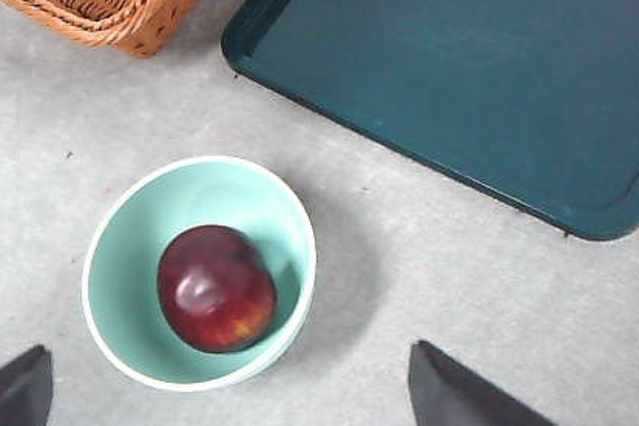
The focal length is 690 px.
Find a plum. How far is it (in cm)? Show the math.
Position in the image: (213, 286)
Edges: (179, 234), (247, 345)
Apparent size = sqrt((247 - 179)**2 + (345 - 234)**2) = 130 px
Real size ~ 6.4 cm
Distance from the camera = focal length * real size / apparent size = 690 * 6.4 / 130 = 34.0 cm
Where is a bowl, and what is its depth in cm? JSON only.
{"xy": [130, 246], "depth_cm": 39.2}
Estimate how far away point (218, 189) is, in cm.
39.2
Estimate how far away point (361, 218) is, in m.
0.38
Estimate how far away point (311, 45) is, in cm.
43.9
